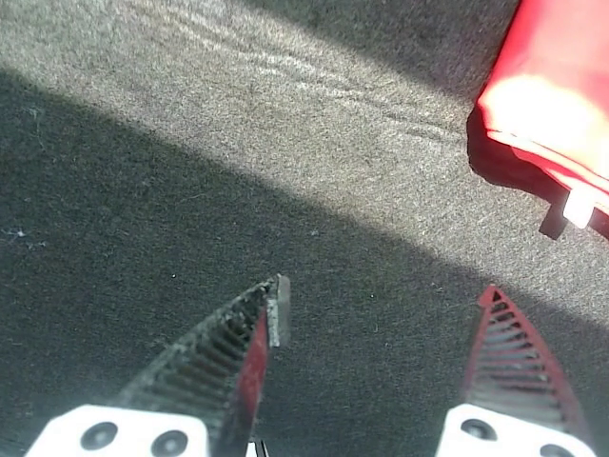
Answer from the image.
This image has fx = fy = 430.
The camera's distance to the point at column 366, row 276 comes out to ten inches.
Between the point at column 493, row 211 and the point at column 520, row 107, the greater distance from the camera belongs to the point at column 493, row 211.
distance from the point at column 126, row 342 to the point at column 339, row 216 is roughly six inches
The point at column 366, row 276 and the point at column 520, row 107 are five inches apart.
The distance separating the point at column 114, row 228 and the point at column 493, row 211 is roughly eight inches.
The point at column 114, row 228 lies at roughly nine inches from the camera.
